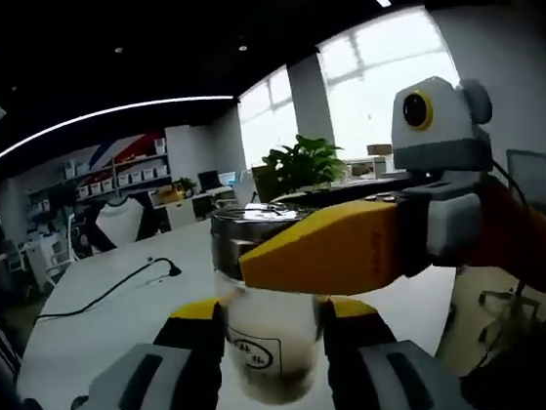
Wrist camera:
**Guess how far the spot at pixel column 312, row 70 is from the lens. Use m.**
That's 2.41 m.

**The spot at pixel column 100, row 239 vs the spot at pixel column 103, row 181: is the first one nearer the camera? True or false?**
True.

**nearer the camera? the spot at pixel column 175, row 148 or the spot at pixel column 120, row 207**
Pretty sure it's the spot at pixel column 120, row 207.

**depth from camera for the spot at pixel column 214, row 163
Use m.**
Around 5.33 m.

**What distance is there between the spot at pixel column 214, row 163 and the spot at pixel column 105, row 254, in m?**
They're about 4.82 m apart.

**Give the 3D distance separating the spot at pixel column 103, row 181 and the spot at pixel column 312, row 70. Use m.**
4.85 m or so.

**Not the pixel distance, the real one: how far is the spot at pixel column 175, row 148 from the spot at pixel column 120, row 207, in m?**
Straight line: 4.28 m.

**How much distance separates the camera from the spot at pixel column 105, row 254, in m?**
Its depth is about 0.77 m.

